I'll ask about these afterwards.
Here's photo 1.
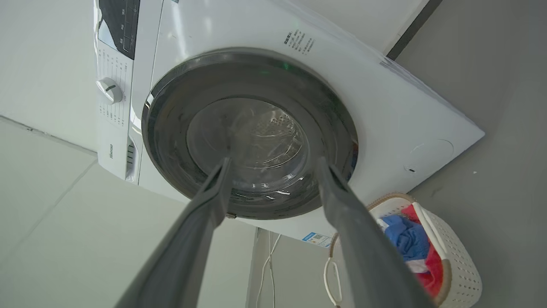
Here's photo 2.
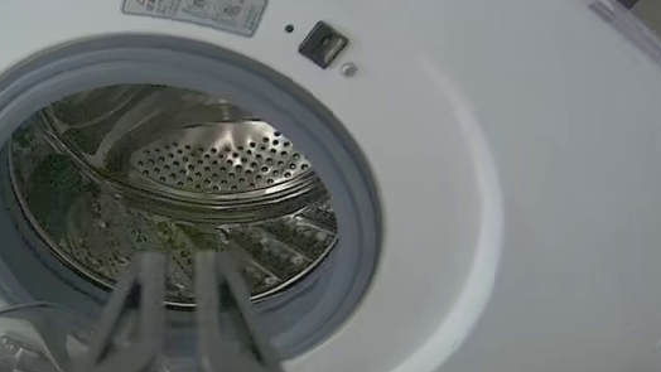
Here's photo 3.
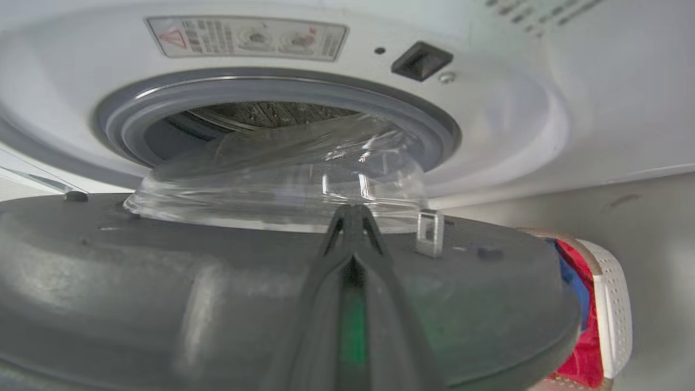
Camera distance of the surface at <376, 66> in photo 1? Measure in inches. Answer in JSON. {"value_in": 14.8}
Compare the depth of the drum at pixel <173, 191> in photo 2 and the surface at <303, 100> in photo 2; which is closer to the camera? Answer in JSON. {"value": "surface at <303, 100> in photo 2"}
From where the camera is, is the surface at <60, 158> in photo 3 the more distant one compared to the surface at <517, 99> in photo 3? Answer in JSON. {"value": true}
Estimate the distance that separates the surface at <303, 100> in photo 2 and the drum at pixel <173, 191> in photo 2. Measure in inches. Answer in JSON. {"value_in": 20.7}
